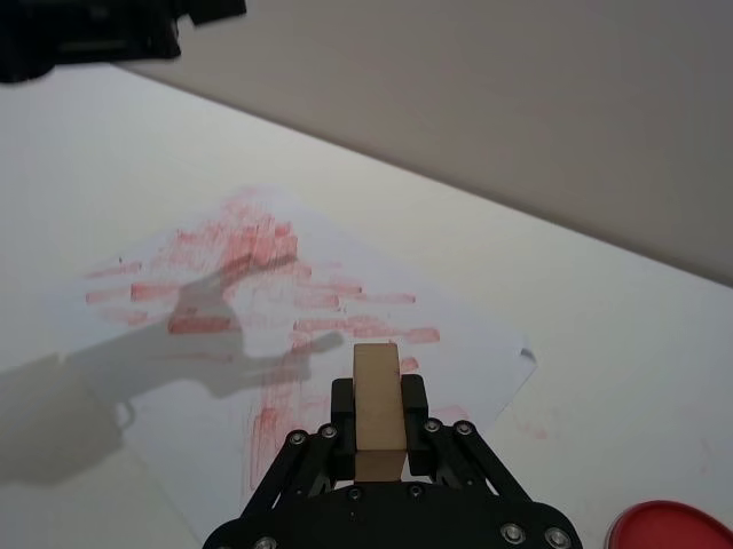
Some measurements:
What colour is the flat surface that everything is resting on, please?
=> White
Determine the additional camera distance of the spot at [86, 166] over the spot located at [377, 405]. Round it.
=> 26 centimetres.
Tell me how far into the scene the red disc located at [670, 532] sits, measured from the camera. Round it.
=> 20 centimetres.
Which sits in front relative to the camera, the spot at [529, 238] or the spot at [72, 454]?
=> The spot at [72, 454].
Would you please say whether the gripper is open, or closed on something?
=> Closed on a wooden block
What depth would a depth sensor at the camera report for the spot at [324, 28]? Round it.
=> 41 centimetres.
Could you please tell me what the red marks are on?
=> A sheet of white paper
